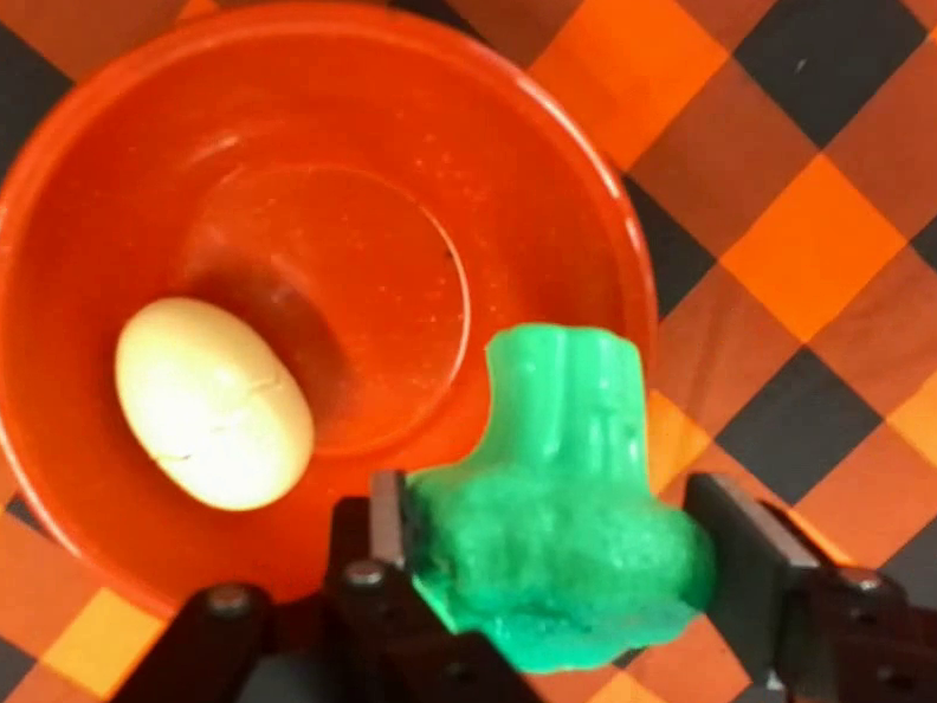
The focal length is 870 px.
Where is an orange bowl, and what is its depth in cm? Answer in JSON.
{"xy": [337, 238], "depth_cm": 25.3}
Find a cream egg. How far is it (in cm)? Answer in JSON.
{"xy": [215, 404], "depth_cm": 22.8}
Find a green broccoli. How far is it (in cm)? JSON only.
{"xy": [562, 510], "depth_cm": 13.6}
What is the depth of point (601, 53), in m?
0.238
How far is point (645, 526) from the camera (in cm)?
13.7
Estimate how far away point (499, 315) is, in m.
0.258
